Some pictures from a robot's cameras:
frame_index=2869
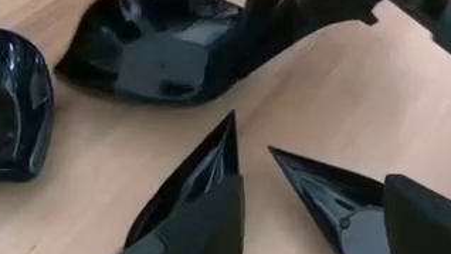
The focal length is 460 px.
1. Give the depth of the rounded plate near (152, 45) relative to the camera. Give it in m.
0.264 m
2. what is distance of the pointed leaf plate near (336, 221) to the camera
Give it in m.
0.215 m
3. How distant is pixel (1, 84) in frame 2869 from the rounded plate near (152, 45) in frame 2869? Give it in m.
0.079 m
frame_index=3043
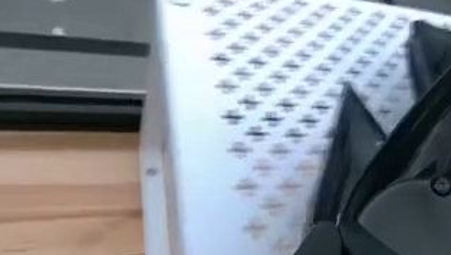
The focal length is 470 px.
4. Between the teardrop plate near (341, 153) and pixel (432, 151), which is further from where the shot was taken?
the teardrop plate near (341, 153)
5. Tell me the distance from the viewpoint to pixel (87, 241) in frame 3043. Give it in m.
0.285 m
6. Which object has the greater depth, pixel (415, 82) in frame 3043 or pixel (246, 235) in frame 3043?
pixel (415, 82) in frame 3043
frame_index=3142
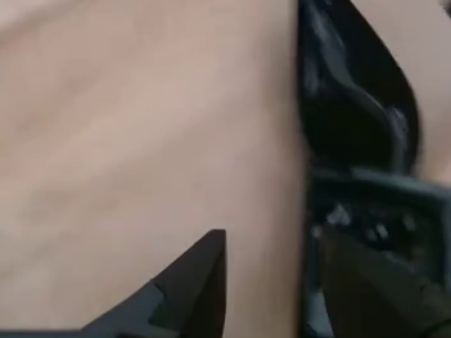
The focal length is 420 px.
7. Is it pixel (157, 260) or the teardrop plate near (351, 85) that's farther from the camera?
the teardrop plate near (351, 85)
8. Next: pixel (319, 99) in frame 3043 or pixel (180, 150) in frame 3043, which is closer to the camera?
pixel (180, 150) in frame 3043
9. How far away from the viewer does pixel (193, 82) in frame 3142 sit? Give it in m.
0.152 m
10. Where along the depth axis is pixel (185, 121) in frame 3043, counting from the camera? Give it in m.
0.174 m
